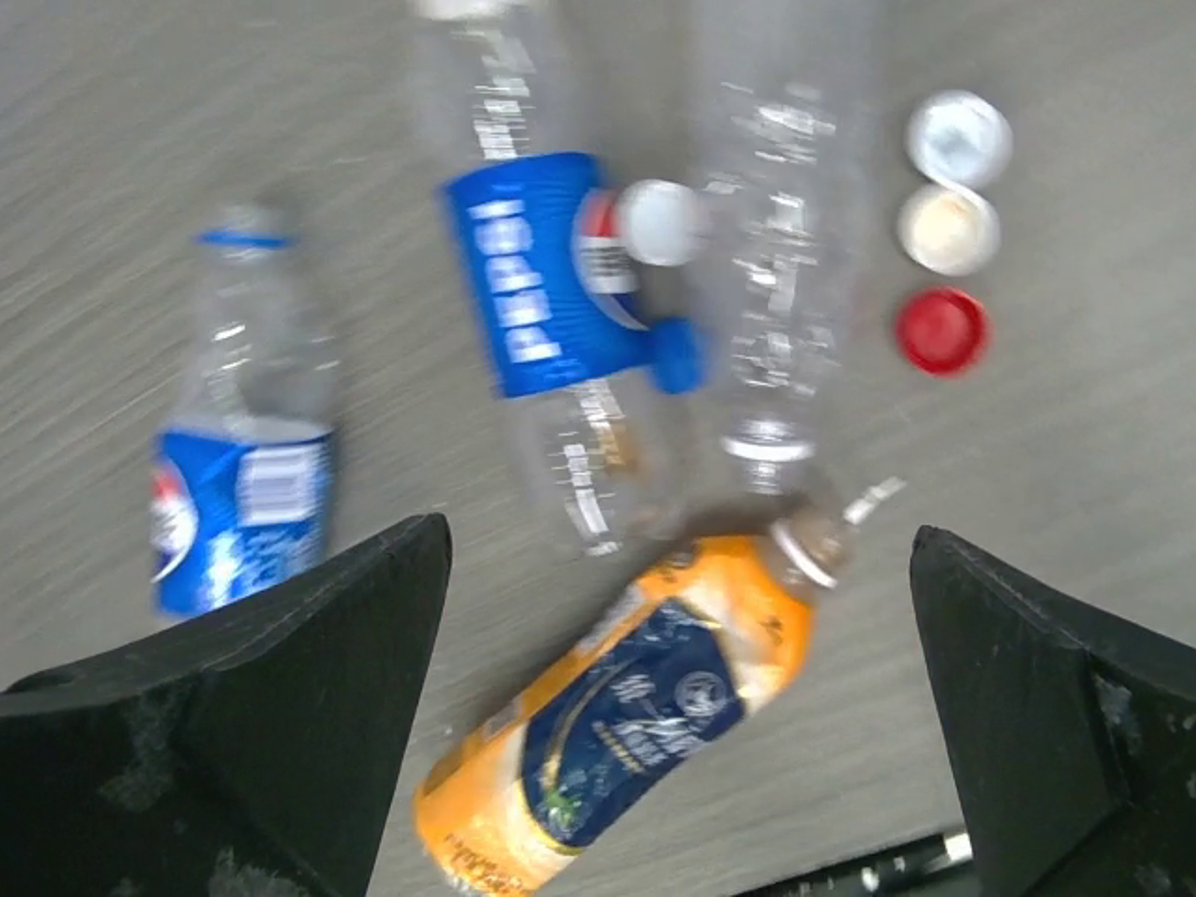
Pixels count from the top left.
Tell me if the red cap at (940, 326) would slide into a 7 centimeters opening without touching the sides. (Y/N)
Y.

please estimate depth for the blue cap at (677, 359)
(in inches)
12.4 inches.

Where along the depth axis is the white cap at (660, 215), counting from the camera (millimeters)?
305 millimeters.

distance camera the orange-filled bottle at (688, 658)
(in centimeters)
31.1 centimeters.

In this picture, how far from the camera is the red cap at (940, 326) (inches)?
12.1 inches.

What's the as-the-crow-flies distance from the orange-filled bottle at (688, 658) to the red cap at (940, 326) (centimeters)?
15.9 centimeters.

